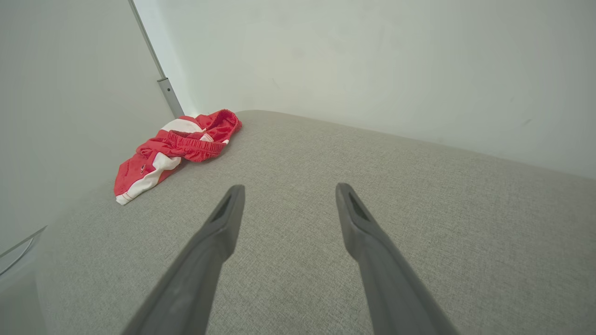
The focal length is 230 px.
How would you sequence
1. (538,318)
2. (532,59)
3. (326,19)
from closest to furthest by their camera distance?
(538,318) < (532,59) < (326,19)

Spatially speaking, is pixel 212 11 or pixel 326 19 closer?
pixel 326 19

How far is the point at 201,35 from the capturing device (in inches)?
29.84

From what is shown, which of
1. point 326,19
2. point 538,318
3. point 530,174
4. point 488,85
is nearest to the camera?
point 538,318

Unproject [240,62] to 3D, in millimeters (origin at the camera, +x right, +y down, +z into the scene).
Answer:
(-184, -385, 720)

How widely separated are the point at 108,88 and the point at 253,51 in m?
0.568

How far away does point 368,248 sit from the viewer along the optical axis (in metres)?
0.078

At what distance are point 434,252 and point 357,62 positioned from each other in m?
0.448

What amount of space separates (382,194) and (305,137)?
19.1cm

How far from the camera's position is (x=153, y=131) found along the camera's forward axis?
0.960m

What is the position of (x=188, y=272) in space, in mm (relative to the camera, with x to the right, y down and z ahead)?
(-32, 26, 66)

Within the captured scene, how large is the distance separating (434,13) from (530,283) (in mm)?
421

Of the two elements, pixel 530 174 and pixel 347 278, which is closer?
pixel 347 278

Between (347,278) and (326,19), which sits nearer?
(347,278)

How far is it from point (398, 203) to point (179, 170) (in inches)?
13.10

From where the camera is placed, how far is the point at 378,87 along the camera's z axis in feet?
1.632

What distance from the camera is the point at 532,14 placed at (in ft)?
0.981

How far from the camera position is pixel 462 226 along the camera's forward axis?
20.2cm

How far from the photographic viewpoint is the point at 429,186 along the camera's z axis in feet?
0.819

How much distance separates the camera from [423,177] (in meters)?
0.264

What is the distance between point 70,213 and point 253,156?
32.0cm

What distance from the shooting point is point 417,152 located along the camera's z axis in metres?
0.309

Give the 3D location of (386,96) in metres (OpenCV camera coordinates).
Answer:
(0.191, -0.192, 0.497)
